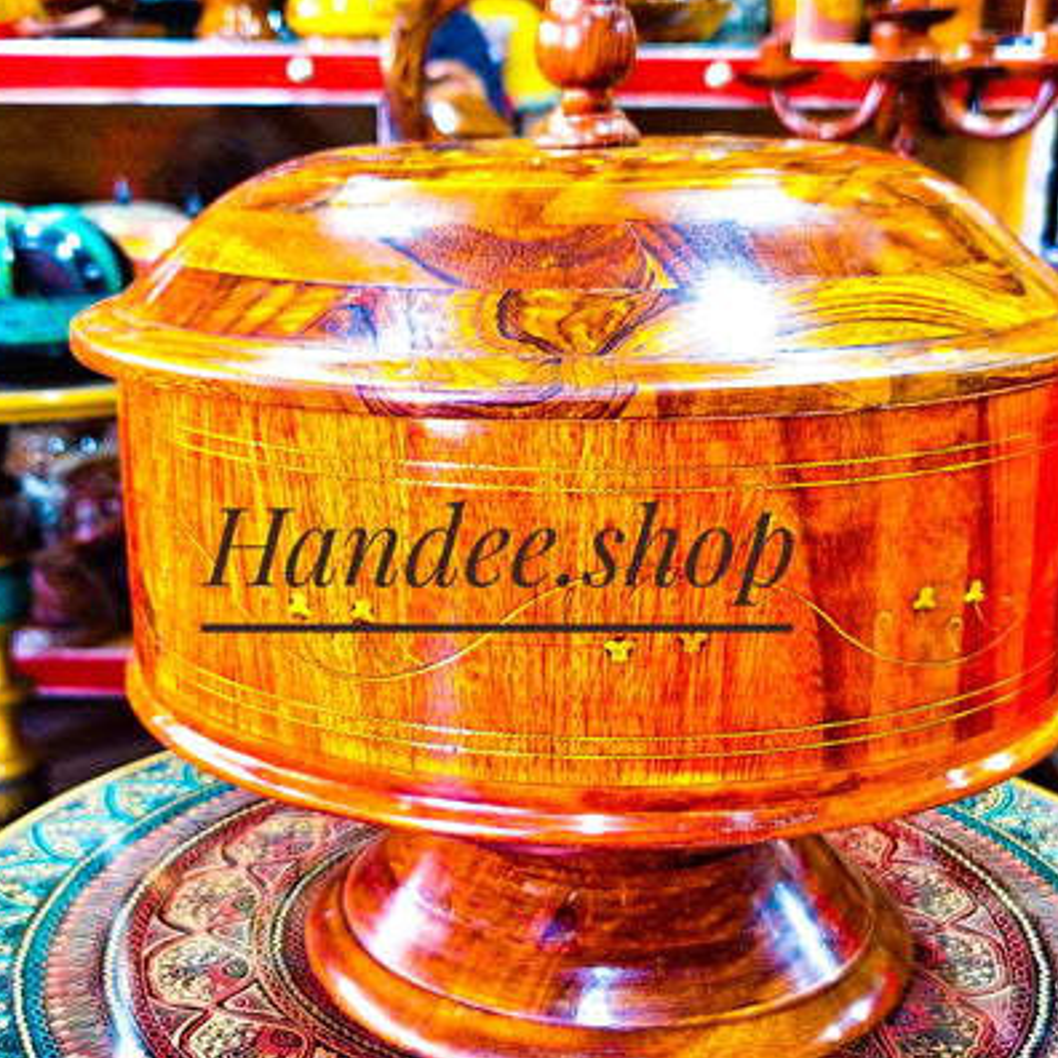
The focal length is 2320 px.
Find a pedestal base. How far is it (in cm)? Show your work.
Pixel: (607, 957)
Edge pixels: (308, 947), (907, 968)
Size in pixels = sqrt((907 - 308)^2 + (968 - 947)^2) = 599 px
True size: about 17.6 cm
Distance from the camera = focal length * true size / size in pixels = 2320 * 17.6 / 599 = 68.2 cm
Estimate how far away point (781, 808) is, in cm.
60.0
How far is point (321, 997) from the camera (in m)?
0.708
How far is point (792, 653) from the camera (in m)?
0.591
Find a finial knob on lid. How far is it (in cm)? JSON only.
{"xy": [586, 25], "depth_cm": 64.1}
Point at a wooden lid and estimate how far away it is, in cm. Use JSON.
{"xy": [597, 265], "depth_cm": 59.1}
